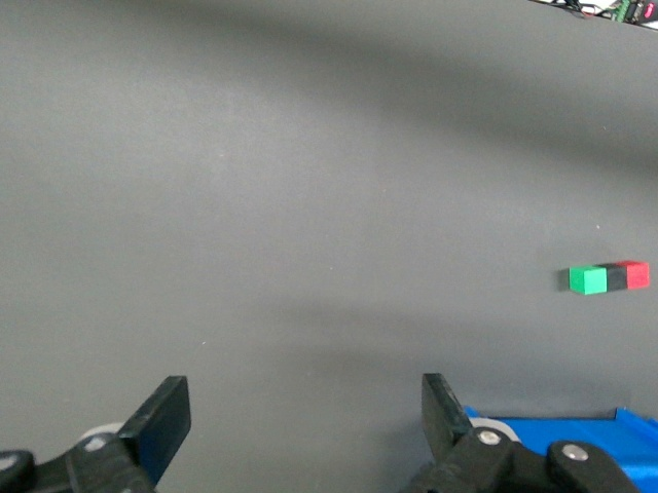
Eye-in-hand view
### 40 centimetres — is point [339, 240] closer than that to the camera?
no

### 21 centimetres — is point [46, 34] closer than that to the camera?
no

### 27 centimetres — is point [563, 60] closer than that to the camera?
no

